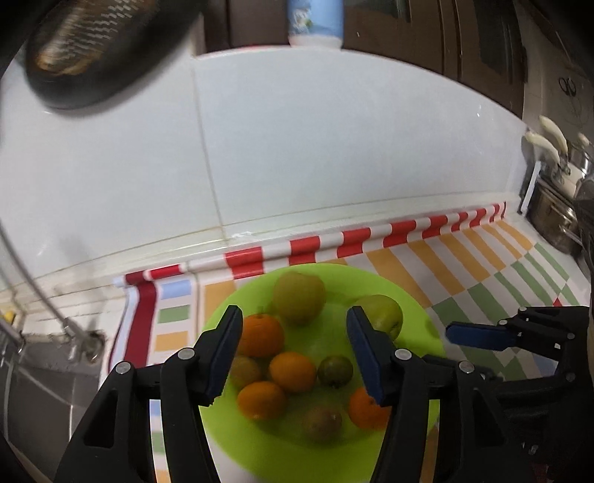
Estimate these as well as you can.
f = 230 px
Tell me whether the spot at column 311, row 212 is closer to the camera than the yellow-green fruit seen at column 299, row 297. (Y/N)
N

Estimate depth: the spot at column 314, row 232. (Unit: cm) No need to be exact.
27 cm

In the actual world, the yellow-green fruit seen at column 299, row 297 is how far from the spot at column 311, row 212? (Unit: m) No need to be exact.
0.11 m

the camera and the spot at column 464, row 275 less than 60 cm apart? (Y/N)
Y

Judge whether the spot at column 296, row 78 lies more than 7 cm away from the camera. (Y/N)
Y

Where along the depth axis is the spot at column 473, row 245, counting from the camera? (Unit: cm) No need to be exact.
30 cm

